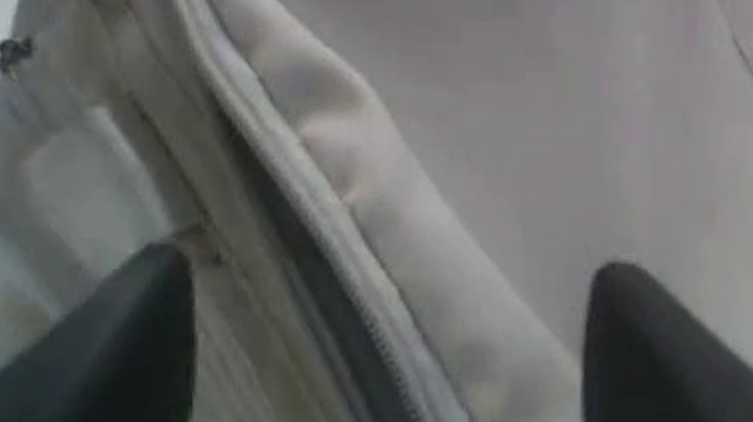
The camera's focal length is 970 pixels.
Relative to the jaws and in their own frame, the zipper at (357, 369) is 0.006 m to the left, 0.050 m down and 0.058 m forward.
